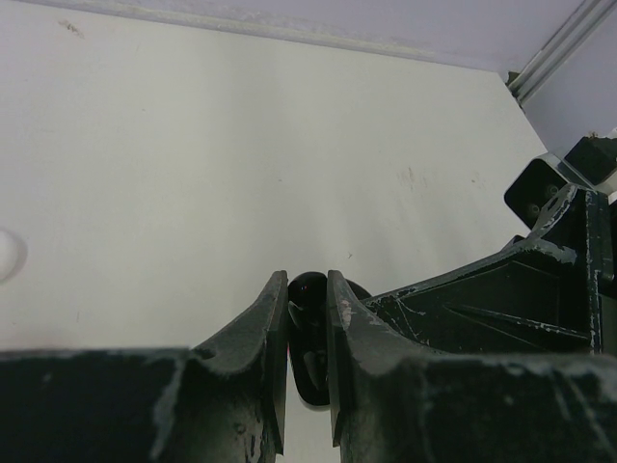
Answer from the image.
Tell me if the surface at (109, 126) is beyond 0.3 m from the camera.
[A] Yes [B] No
A
Tell me if the surface at (292, 133) is beyond 0.8 m from the camera.
[A] Yes [B] No
B
Tell me if the surface at (246, 333) is beyond 0.2 m from the camera.
[A] Yes [B] No
B
Tell me if the surface at (308, 163) is beyond 0.22 m from the camera.
[A] No [B] Yes
B
Tell me if the surface at (38, 73) is beyond 0.7 m from the camera.
[A] Yes [B] No
B
Tell me if the surface at (101, 203) is beyond 0.62 m from the camera.
[A] Yes [B] No
B
